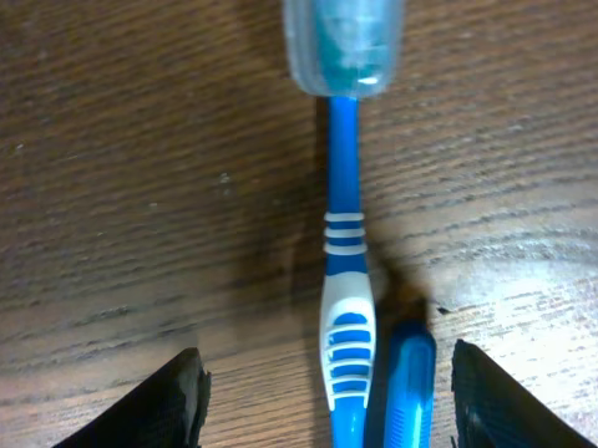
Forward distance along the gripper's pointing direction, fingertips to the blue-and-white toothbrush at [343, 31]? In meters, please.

About 0.016 metres

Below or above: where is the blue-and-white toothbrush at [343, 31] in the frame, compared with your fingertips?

Above

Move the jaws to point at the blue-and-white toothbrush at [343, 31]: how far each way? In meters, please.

0.006 metres to the right and 0.072 metres up

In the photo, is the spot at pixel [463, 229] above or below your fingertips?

Above

